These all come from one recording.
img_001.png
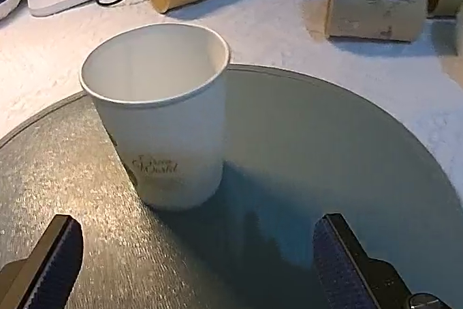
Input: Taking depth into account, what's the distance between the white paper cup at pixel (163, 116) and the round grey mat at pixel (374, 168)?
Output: roughly 134 mm
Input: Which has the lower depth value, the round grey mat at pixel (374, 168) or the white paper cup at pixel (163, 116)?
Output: the white paper cup
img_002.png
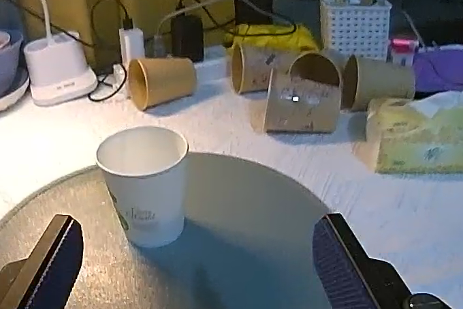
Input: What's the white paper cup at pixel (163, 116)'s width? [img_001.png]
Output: roughly 59 mm
